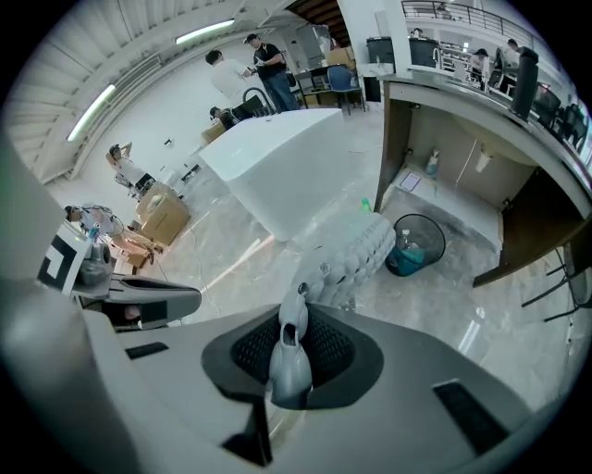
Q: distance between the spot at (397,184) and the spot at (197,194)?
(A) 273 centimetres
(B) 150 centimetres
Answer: (A) 273 centimetres
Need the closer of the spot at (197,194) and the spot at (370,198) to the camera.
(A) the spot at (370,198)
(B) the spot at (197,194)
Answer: (A) the spot at (370,198)
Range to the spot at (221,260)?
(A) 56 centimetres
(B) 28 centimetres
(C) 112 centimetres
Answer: (C) 112 centimetres
